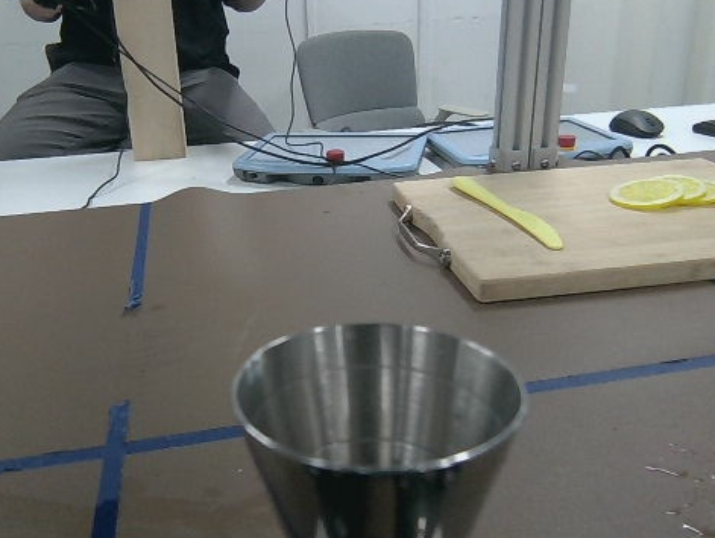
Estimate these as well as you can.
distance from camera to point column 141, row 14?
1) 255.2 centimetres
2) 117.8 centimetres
2

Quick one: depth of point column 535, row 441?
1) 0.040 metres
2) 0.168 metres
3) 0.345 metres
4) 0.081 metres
3

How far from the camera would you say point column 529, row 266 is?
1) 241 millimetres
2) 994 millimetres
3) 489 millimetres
3

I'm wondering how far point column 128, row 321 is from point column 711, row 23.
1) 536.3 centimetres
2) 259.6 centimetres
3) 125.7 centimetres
2

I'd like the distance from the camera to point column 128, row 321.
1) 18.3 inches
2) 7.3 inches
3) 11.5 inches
1

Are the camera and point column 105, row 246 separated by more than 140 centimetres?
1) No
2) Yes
1

